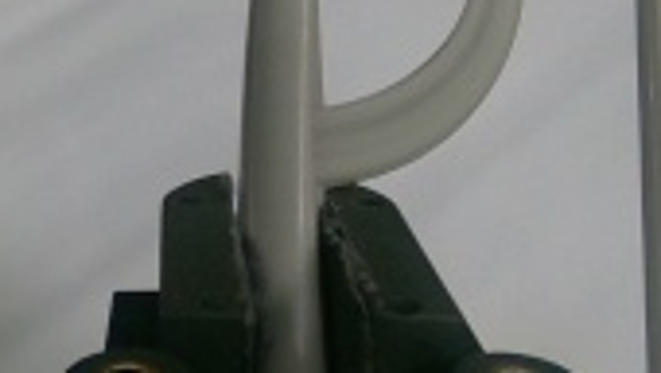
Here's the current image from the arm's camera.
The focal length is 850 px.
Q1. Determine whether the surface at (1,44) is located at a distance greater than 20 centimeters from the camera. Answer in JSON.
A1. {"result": true}

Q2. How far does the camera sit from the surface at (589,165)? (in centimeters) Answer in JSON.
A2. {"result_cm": 40.4}

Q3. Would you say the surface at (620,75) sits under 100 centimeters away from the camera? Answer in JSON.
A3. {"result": true}

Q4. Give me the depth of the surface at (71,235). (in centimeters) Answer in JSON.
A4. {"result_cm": 33.8}

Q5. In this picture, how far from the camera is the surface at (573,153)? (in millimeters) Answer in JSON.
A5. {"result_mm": 407}

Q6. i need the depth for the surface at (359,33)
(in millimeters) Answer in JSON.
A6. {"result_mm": 427}

